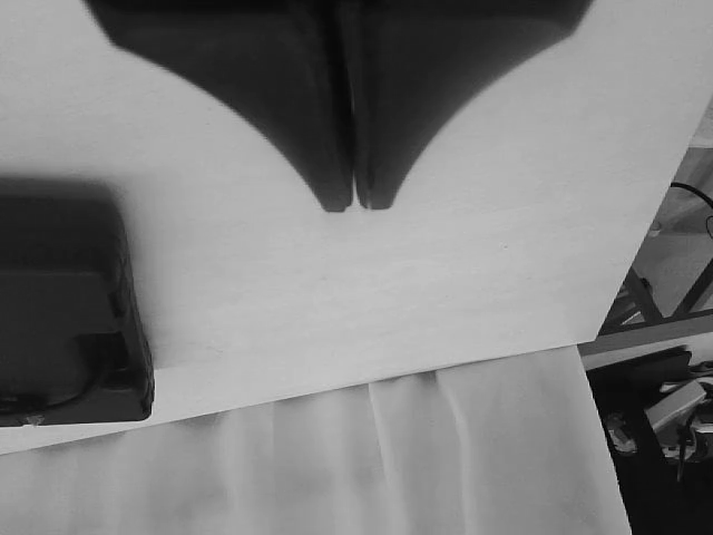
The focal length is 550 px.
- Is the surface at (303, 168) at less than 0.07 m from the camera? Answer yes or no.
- No
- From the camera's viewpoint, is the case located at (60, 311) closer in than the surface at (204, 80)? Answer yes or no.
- No
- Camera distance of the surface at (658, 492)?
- ~0.662 m
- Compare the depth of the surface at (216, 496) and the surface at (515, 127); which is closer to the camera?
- The surface at (515, 127)
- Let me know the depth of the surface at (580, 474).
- ~0.565 m
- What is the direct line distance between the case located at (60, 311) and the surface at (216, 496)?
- ~0.374 m
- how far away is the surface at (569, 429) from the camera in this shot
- ~0.593 m
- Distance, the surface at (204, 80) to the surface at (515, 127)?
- ~0.329 m
